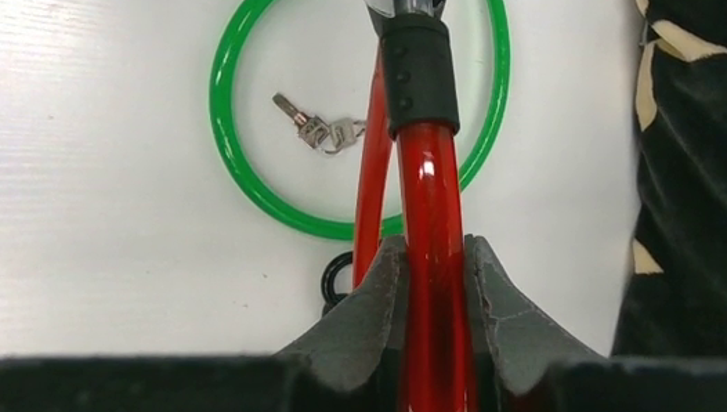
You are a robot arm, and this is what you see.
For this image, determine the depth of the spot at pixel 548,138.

0.460 m

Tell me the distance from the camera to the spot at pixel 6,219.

0.330 m

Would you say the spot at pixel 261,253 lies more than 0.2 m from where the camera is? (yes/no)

Yes

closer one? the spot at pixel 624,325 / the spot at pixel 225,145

The spot at pixel 225,145

